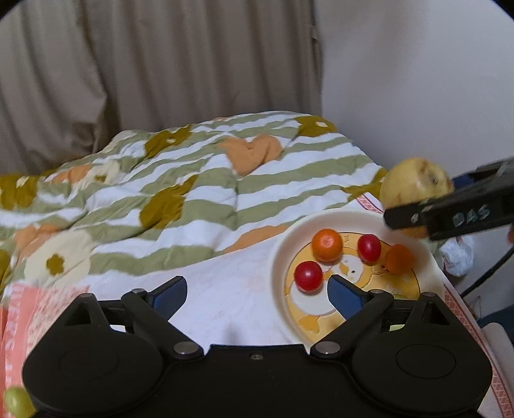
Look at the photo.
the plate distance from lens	0.225 m.
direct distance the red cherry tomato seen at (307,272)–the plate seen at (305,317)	0.046 m.
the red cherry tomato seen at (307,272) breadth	0.029 m.
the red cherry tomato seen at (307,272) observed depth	0.237 m.
